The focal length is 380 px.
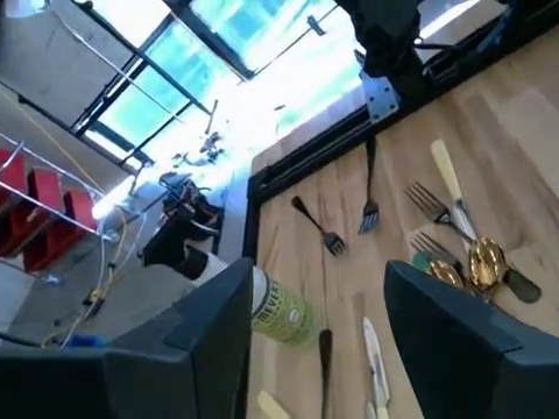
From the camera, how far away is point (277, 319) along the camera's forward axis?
466mm

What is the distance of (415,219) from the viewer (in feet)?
1.668

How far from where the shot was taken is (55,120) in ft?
12.209

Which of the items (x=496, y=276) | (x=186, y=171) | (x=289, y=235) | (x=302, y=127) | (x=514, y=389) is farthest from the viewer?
(x=186, y=171)

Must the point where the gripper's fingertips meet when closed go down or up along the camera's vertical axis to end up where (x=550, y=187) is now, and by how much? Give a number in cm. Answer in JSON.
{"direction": "up", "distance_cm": 4.4}

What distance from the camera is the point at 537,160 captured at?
435 millimetres

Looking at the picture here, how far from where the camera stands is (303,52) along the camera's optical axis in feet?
10.548

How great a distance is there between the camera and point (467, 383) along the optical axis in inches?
2.55

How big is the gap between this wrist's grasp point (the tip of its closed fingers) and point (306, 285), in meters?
0.481

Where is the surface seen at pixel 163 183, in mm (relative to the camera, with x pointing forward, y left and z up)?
(3858, 1178, 266)

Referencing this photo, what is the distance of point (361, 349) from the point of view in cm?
45.6

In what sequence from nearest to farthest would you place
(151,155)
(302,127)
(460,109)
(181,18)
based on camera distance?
(460,109), (302,127), (181,18), (151,155)

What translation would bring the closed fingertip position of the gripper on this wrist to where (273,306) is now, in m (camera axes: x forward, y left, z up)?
(0.350, 0.020, -0.099)

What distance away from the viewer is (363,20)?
21.09 inches

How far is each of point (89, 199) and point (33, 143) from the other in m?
0.716

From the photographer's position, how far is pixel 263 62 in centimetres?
346.6

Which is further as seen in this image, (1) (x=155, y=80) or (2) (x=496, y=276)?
(1) (x=155, y=80)

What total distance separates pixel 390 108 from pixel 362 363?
0.420 m

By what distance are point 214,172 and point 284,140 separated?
7.766 feet

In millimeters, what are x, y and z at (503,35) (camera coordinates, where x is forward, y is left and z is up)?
(550, -333, 259)

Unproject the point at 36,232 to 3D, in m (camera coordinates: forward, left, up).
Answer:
(3.674, 2.359, -0.221)

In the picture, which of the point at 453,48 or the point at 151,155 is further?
the point at 151,155

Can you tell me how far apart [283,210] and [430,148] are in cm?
29.6

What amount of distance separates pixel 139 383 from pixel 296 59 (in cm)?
344.8

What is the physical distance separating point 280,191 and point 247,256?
15.6 centimetres

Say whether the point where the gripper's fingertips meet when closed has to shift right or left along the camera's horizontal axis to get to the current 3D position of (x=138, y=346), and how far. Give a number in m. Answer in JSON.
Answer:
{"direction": "left", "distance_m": 0.034}
